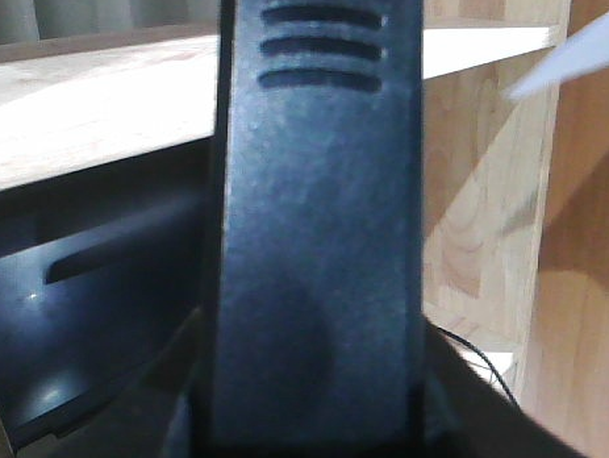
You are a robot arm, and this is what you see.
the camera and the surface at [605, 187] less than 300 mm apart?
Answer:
No
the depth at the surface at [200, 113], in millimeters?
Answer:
Maybe 289 mm.
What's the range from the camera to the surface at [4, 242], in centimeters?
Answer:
Approximately 53.7 cm.
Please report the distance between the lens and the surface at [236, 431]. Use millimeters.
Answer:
Around 89 mm.
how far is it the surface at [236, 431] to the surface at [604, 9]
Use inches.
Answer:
Somewhere around 26.2 in.
